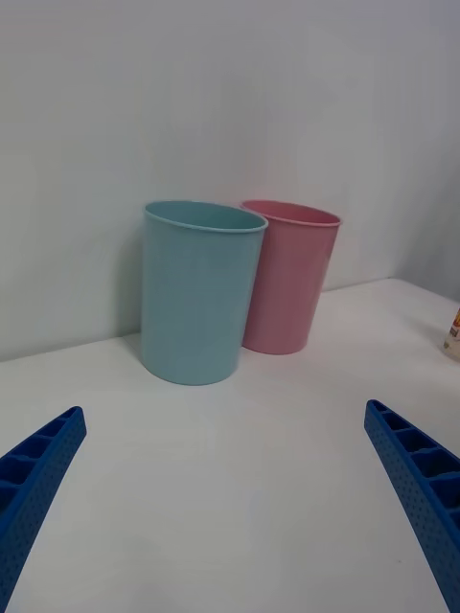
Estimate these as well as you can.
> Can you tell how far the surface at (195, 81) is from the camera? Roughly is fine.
Roughly 514 mm
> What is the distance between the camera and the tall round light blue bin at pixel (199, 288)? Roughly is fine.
Roughly 448 mm
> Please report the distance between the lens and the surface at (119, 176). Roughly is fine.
Roughly 505 mm
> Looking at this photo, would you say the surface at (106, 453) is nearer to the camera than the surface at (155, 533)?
No
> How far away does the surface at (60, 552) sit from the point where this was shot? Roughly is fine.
Roughly 286 mm
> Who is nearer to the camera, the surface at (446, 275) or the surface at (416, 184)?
The surface at (416, 184)
